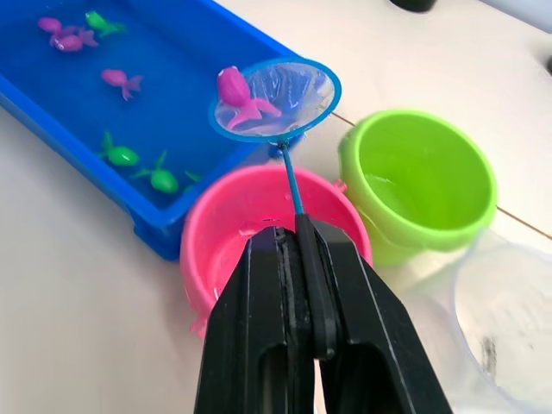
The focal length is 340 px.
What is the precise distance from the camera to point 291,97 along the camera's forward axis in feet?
0.64

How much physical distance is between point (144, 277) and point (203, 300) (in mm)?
93

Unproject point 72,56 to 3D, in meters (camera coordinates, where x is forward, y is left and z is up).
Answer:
(0.331, 0.201, 0.146)

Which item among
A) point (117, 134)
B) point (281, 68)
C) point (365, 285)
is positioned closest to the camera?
point (365, 285)

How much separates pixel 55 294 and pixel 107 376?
0.07 m

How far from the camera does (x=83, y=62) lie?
1.083ft

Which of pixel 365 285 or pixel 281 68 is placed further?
pixel 281 68

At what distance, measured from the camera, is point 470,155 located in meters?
0.27

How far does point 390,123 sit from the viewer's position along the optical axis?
26.8 cm

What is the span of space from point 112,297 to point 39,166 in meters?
0.13

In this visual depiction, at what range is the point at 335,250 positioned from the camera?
7.1 cm

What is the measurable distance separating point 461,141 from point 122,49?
0.34 meters

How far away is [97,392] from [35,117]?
0.19 meters

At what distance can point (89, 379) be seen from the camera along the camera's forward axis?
22.3 cm

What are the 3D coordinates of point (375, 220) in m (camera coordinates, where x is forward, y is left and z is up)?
(0.227, -0.067, -0.011)

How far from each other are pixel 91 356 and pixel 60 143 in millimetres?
145

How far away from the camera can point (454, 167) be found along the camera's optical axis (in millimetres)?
284

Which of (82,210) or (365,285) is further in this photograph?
(82,210)

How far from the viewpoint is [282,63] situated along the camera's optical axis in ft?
0.67

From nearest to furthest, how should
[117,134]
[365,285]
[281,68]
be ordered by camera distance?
[365,285]
[281,68]
[117,134]

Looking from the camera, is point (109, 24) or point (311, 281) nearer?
point (311, 281)

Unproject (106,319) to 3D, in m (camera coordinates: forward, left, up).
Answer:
(0.241, 0.121, -0.082)

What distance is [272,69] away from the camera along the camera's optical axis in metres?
0.20
